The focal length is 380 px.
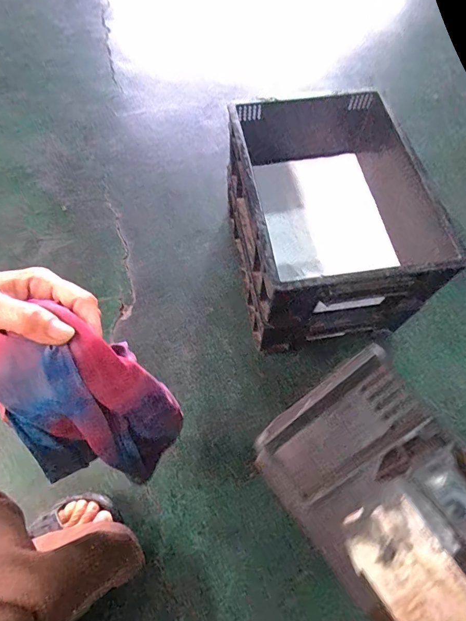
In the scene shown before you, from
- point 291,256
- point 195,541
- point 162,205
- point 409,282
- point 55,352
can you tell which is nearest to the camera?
point 55,352

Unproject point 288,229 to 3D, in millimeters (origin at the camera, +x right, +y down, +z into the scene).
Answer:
(88, -129, 608)

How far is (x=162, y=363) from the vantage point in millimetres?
620

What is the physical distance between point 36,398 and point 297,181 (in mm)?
602

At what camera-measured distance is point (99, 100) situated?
0.957 metres

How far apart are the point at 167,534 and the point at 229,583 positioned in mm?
106

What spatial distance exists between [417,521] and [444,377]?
17.72 inches

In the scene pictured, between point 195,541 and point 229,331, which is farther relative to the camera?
point 229,331

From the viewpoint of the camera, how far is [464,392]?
61.6 centimetres

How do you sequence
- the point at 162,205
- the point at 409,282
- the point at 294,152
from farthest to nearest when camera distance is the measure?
the point at 162,205
the point at 294,152
the point at 409,282

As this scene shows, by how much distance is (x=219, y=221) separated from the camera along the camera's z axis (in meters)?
0.759

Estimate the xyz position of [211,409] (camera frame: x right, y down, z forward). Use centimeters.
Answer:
(-3.4, 15.7, 58.9)

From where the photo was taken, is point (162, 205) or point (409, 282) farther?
point (162, 205)

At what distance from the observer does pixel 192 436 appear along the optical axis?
571 mm

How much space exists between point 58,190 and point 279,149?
471 mm

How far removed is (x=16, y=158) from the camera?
80.2cm

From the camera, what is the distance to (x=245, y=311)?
0.660 metres

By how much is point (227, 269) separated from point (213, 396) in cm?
23.6

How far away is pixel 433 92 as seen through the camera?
0.952 meters

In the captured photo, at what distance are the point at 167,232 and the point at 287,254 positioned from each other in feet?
0.896

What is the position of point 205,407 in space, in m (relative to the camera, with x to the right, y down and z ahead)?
(-0.044, 0.155, 0.590)

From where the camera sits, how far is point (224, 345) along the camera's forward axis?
2.095ft

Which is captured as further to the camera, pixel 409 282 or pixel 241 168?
pixel 241 168
